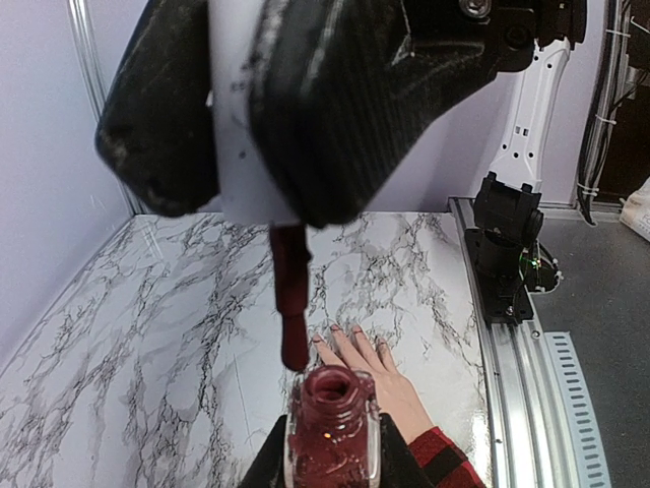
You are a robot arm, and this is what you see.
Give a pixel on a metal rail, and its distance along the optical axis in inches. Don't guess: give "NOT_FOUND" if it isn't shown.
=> (520, 386), 12.6 inches
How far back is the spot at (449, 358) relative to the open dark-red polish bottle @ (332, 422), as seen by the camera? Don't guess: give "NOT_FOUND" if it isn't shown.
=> About 11.3 inches.
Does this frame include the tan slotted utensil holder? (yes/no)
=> No.
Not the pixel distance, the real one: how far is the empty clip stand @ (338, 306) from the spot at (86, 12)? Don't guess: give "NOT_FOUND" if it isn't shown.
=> NOT_FOUND
